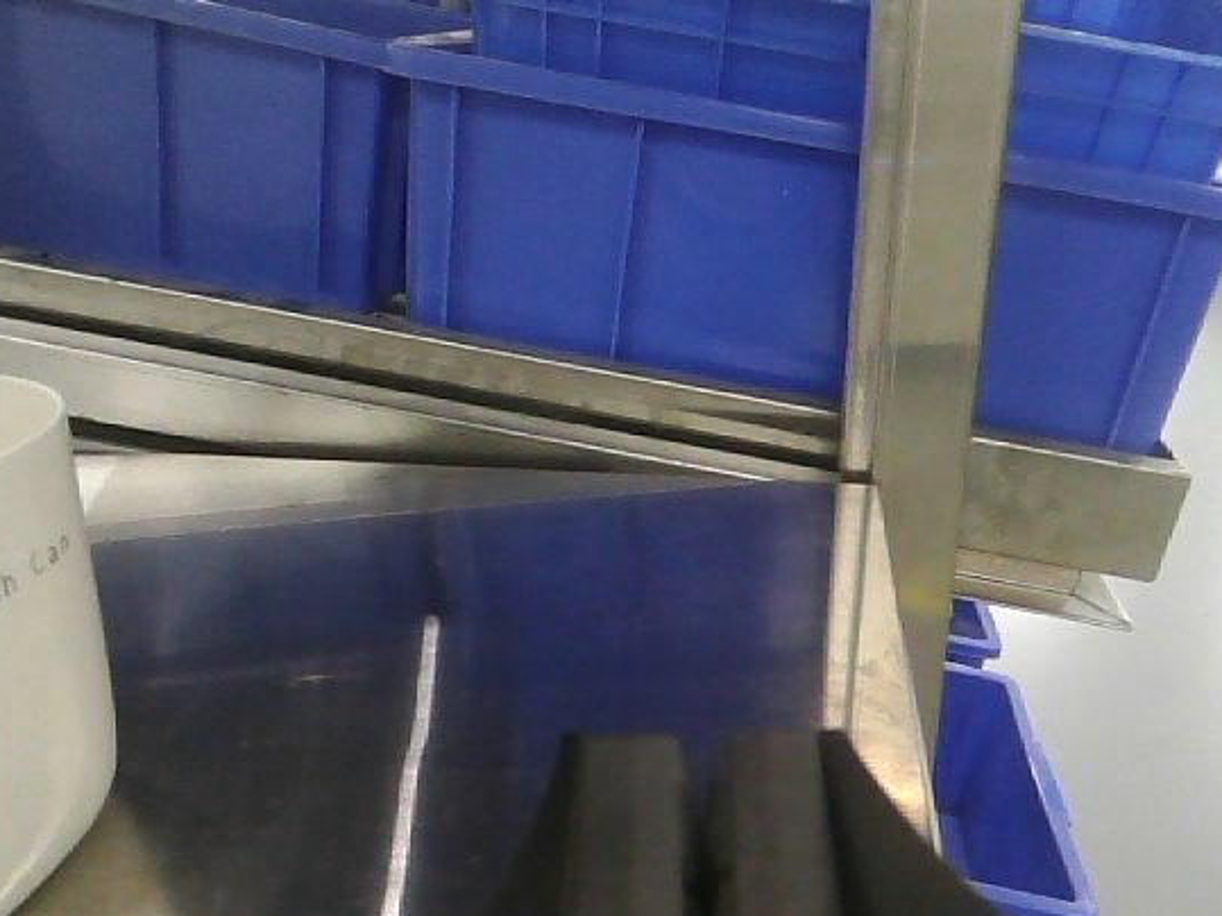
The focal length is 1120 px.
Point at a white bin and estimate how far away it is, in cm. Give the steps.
Pixel: (26, 683)
Opposite edges: (46, 386), (46, 878)
Span in pixels = 878 - 386 = 492 px
True span ≈ 12.5 cm
Depth = focal length × true span / span in pixels = 1120 × 12.5 / 492 = 28.5 cm
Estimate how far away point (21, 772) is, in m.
0.272
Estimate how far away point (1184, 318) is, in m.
0.582
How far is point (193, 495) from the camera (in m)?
0.550
